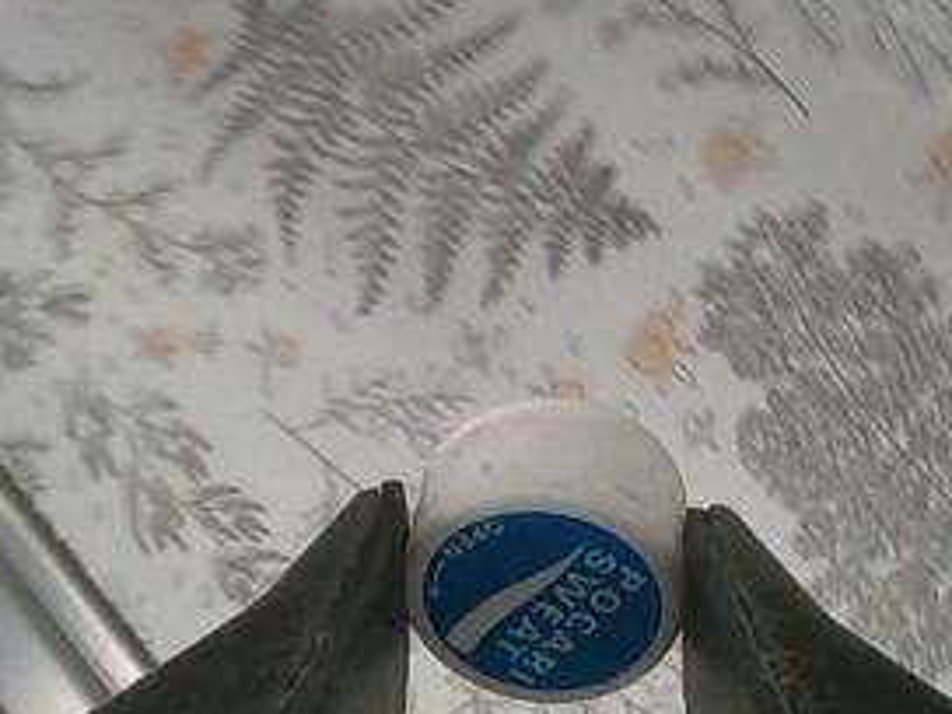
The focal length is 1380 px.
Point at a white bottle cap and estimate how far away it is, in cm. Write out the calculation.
Location: (554, 474)
Endpoints: (546, 400), (546, 701)
Span in the image = 701 - 400 = 301 px
Real span ≈ 3.2 cm
Distance = focal length × real span / span in the image = 1380 × 3.2 / 301 = 14.7 cm
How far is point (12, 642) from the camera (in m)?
0.411
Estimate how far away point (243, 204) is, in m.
0.422
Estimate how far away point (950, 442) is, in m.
0.352
